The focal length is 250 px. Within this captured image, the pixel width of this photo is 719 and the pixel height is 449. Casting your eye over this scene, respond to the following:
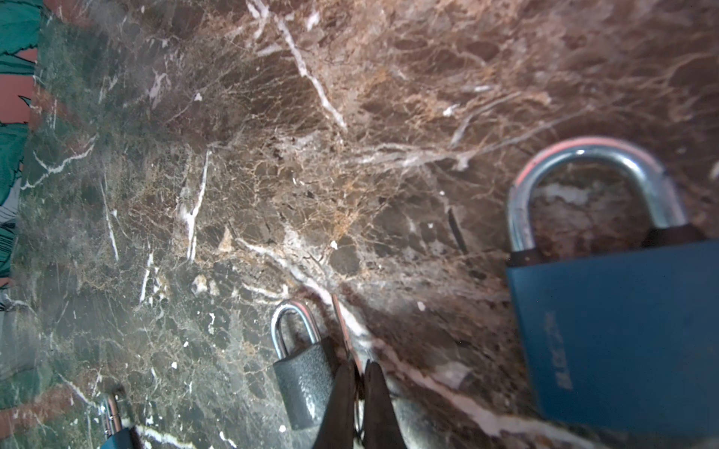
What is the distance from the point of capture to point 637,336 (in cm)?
5.9

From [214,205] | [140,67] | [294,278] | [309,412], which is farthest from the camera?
[140,67]

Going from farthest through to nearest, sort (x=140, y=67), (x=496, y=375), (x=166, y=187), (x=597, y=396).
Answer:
(x=140, y=67), (x=166, y=187), (x=496, y=375), (x=597, y=396)

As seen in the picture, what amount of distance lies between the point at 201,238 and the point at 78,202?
231 mm

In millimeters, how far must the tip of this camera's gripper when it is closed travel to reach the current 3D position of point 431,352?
31

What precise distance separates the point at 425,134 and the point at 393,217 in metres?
0.03

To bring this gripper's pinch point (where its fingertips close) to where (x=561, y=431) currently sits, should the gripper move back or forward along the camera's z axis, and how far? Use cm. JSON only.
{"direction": "back", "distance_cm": 1.7}

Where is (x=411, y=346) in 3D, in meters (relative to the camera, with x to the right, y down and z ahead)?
(0.022, 0.042, 0.099)

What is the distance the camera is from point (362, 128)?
0.377ft

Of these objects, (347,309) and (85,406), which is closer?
(347,309)

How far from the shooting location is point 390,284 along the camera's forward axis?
0.10 metres

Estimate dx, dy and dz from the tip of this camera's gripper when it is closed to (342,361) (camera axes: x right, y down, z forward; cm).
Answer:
(-0.5, 0.4, 1.9)

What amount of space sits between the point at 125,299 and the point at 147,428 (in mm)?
96

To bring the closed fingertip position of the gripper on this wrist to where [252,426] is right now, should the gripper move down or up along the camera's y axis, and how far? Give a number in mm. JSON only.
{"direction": "down", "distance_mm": 48}

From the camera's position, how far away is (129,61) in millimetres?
234

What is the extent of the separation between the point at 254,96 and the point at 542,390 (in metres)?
0.18

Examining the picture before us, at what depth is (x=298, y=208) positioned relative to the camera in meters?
0.13

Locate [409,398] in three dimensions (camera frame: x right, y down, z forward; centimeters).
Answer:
(2.1, 6.1, 9.9)

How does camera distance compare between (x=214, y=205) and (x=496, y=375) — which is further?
(x=214, y=205)

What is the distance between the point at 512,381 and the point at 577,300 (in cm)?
3.6

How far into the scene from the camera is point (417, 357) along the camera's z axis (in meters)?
0.10

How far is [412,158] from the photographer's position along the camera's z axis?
4.07 inches

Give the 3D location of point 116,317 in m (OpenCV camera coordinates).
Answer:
(-0.208, 0.068, 0.218)

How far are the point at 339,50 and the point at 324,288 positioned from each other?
10.9 centimetres

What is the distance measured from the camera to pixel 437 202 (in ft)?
0.32

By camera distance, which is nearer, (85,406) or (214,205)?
(214,205)

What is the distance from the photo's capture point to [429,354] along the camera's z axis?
3.78 inches
